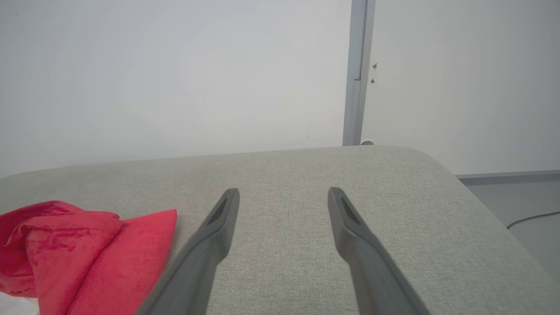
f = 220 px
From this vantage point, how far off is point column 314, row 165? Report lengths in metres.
About 0.403m

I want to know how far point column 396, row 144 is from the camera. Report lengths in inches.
About 29.5in

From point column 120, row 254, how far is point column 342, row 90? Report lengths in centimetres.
About 59.7cm

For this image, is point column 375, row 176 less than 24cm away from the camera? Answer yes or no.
No

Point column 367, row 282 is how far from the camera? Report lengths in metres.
About 0.063m

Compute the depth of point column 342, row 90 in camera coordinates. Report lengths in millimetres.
About 613mm

